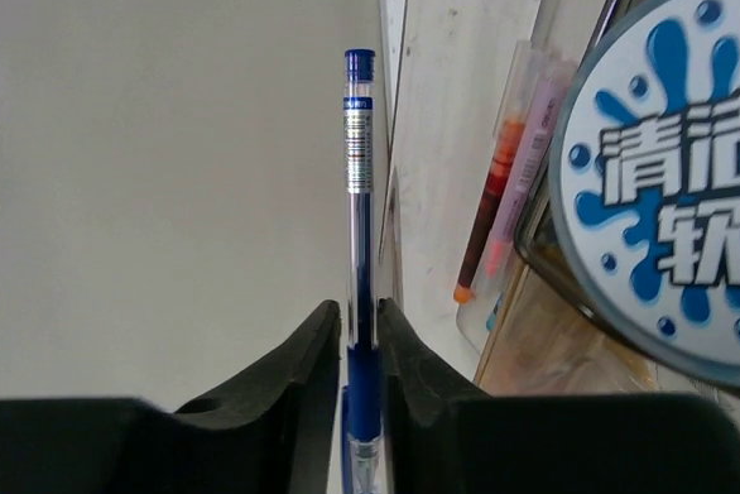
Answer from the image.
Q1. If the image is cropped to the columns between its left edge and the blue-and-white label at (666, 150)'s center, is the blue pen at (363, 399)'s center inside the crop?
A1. yes

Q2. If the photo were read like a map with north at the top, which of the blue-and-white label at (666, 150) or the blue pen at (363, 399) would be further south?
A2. the blue pen

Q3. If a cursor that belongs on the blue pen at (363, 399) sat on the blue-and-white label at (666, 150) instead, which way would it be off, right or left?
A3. right

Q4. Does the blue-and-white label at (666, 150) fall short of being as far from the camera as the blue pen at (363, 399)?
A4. yes

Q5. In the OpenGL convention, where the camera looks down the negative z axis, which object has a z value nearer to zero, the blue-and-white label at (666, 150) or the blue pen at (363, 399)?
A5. the blue-and-white label

